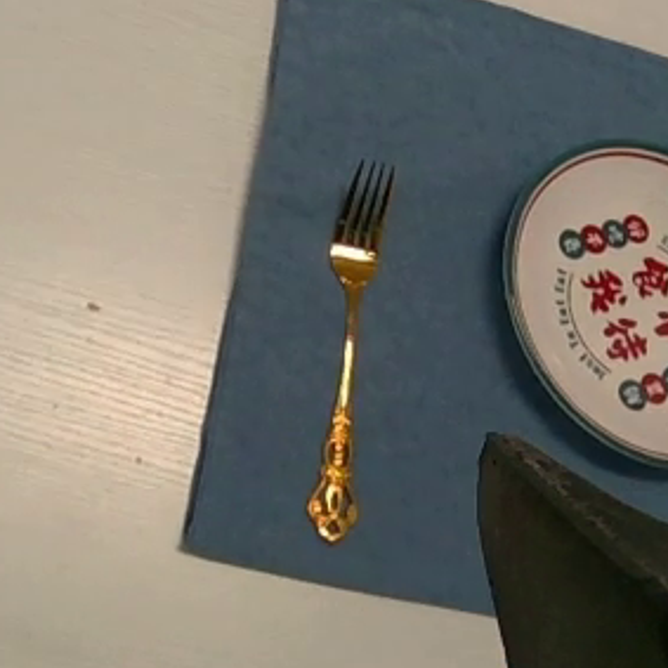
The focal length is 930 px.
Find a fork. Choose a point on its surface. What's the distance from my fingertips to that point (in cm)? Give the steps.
Where the fingertips would meet: pixel (218, 451), depth ≈ 14.9 cm
Fork: pixel (359, 220), depth ≈ 51.7 cm
Forward = object depth - fingertip depth = 51.7 - 14.9 = 36.8 cm
Right of the fingertips ≈ 6.6 cm
Down from the fingertips ≈ -8.7 cm
Distance = sqrt(forward^2 + right^2 + down^2) = sqrt(36.8^2 + 6.6^2 + (-8.7)^2) = 38.4 cm
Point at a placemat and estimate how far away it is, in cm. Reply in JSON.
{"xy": [454, 88], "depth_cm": 56.1}
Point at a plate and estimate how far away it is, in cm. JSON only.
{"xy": [650, 291], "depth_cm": 55.5}
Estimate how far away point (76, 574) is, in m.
0.429
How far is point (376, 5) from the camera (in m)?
0.564
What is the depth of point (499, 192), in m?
0.548
